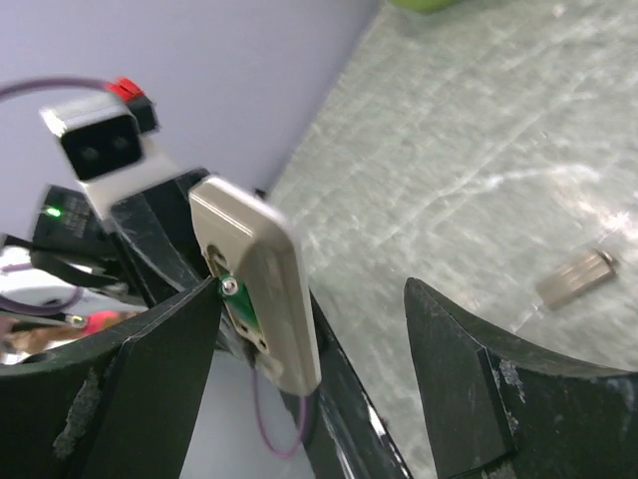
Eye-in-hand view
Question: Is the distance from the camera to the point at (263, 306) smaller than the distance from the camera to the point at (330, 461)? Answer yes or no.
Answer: Yes.

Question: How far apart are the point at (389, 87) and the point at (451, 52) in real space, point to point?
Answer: roughly 4 inches

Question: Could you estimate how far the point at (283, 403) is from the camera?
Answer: It's roughly 21 inches from the lens.

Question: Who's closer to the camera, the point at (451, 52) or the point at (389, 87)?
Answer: the point at (451, 52)

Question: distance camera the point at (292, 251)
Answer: 5 inches.

